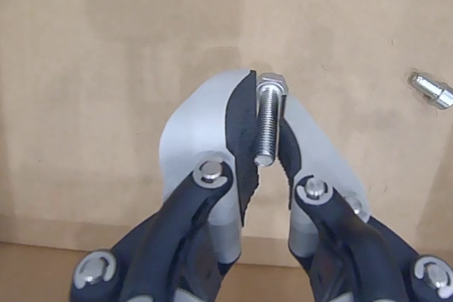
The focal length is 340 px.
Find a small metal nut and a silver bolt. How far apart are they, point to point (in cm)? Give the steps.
Small metal nut: at (433, 91), depth ≈ 16.7 cm
Silver bolt: at (268, 135), depth ≈ 12.3 cm
Offset across the image ≈ 8.5 cm
Depth offset = 16.7 - 12.3 = 4.4 cm
Total distance = sqrt(offset across the image^2 + depth offset^2) = sqrt(8.5^2 + 4.4^2) = 9.6 cm
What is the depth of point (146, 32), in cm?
15.5
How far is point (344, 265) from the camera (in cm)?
7.6
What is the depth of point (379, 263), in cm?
7.2
